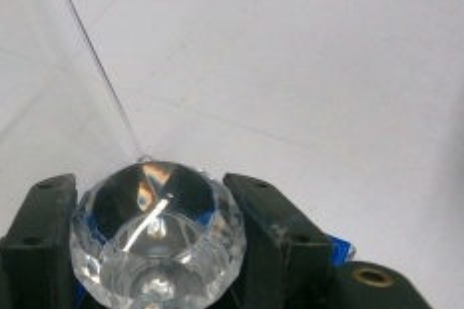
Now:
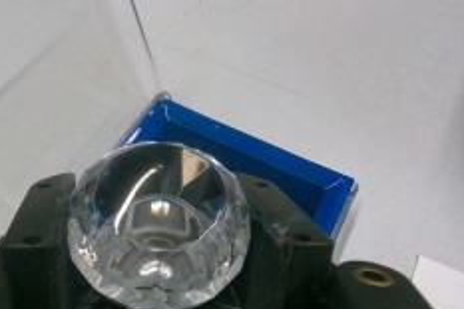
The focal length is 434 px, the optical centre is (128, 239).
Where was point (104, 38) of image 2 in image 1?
[86, 92]
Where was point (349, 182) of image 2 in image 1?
[345, 246]
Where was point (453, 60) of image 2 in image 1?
[449, 93]
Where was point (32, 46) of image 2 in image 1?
[13, 106]
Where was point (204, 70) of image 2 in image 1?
[189, 121]
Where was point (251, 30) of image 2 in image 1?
[237, 73]
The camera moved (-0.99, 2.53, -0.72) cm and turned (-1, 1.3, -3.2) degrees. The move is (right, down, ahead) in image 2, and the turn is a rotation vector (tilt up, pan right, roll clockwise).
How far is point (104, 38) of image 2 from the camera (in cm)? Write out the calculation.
In image 1: (86, 92)
Lens distortion: small
Without the rotation = (86, 92) rotated by (1, -1.3, 3.2) degrees = (84, 81)
Disparity in y = 81 − 38 = 43 px
Pixels from centre = 81 − 239 = -158 px
Depth = (focal length × move down − pixels from centre × move ahead) / disparity = (434 × 2.53 − (-158) × (-0.72)) / 43 = (1098.02 − 113.76) / 43 = 984.26 / 43 = 22.9 cm
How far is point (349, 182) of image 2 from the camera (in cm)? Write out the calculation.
In image 1: (345, 246)
Lens distortion: small
Without the rotation = (345, 246) rotated by (1, -1.3, 3.2) degrees = (332, 250)
Disparity in y = 250 − 182 = 68 px
Pixels from centre = 250 − 239 = 11 px
Depth = (focal length × move down − pixels from centre × move ahead) / disparity = (434 × 2.53 − 11 × (-0.72)) / 68 = (1098.02 − (-7.92)) / 68 = 1105.94 / 68 = 16.3 cm
